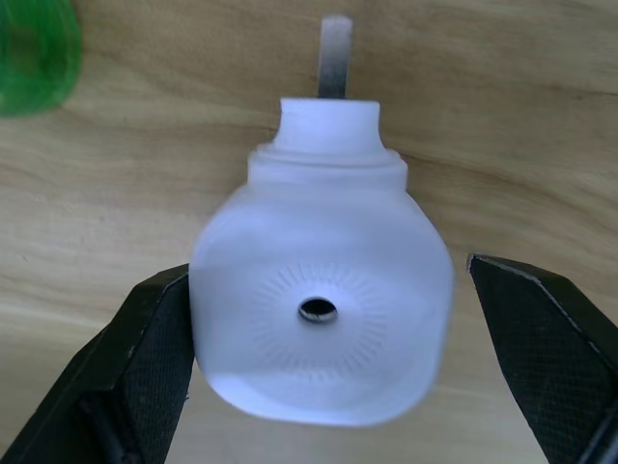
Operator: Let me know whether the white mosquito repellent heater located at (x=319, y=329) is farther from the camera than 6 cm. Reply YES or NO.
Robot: YES.
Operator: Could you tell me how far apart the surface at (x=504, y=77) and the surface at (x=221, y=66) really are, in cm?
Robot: Around 7.8 cm.
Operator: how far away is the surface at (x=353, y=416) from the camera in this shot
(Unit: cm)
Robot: The depth is 8.4 cm.
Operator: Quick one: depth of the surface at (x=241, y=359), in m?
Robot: Somewhere near 0.082 m.
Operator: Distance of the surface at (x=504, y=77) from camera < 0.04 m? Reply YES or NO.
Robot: NO.
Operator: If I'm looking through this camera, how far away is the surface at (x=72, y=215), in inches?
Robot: Around 4.8 in.
